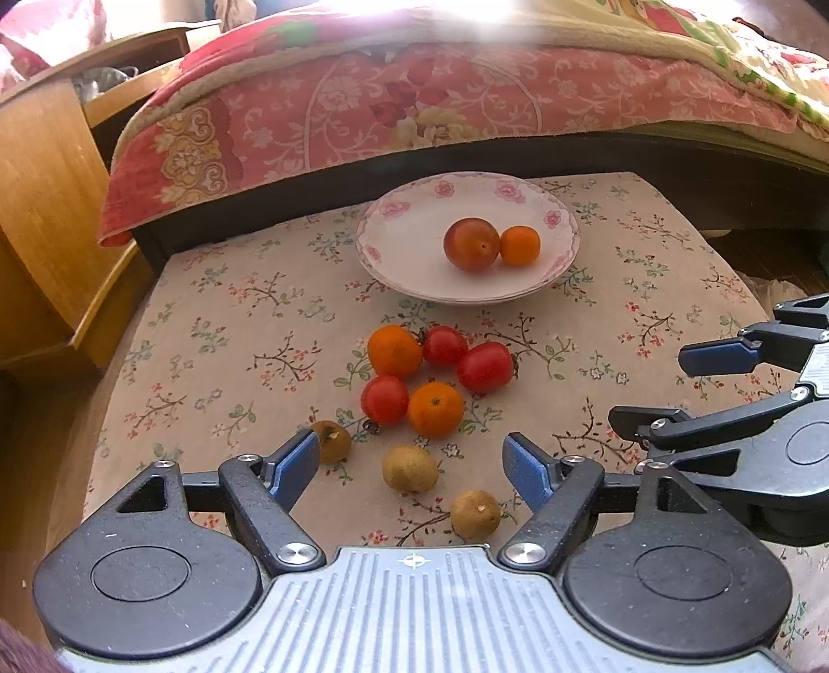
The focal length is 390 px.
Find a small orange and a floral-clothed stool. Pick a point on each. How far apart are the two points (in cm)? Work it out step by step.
Small orange: at (519, 247), depth ≈ 28.7 cm
Floral-clothed stool: at (206, 321), depth ≈ 31.6 cm
Offset in the image plane ≈ 27.5 cm
Depth offset = 31.6 − 28.7 = 2.9 cm
Distance = √(offset in the image plane² + depth offset²) = √(27.5² + 2.9²) = 27.7 cm
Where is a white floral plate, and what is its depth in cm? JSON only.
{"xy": [393, 228], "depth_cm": 34.2}
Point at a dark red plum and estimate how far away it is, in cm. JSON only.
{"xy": [471, 245], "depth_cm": 28.0}
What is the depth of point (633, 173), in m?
0.389
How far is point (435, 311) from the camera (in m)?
0.294
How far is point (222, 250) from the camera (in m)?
0.384
